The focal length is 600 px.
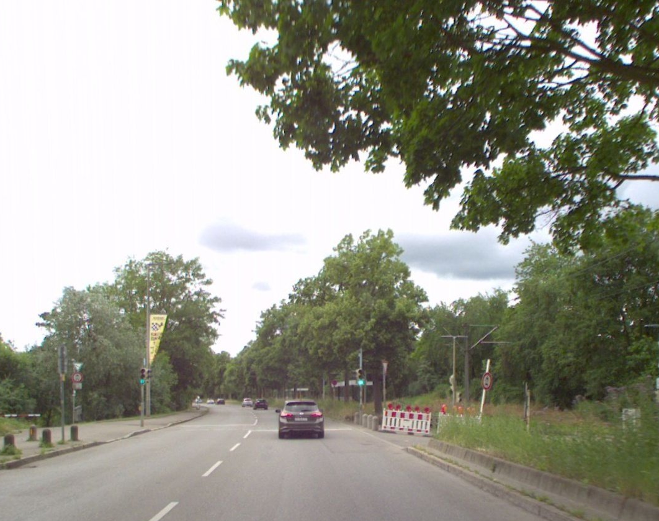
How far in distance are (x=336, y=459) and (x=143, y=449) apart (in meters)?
6.76

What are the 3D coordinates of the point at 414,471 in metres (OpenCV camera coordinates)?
(1.73, 4.20, 11.73)

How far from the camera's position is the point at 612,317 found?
3813 cm

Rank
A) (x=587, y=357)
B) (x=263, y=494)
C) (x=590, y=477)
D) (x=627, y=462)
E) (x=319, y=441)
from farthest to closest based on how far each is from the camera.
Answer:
(x=587, y=357)
(x=319, y=441)
(x=263, y=494)
(x=590, y=477)
(x=627, y=462)

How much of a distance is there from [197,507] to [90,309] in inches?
1623

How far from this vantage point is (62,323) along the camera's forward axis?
5337 cm

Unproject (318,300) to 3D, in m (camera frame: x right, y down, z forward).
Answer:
(-0.93, 3.01, 45.13)

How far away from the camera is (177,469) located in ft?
40.5

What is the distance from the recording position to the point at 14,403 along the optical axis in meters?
40.5

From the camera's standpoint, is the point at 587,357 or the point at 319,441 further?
the point at 587,357

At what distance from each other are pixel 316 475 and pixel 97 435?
50.5ft

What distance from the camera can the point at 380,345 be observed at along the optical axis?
34932 millimetres

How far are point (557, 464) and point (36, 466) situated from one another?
466 inches

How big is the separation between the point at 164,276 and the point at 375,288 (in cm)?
2924

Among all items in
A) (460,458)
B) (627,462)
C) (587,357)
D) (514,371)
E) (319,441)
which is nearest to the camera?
(627,462)

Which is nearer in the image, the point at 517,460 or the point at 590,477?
the point at 590,477

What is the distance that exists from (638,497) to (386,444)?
12879 mm

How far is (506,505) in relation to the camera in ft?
26.0

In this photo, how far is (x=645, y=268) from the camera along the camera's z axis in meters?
38.2

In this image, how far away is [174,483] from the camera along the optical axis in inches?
404

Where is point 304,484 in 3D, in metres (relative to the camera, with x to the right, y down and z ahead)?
(-0.45, 3.88, 10.12)

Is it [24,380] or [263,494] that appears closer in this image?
[263,494]

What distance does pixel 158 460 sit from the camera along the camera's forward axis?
14208mm
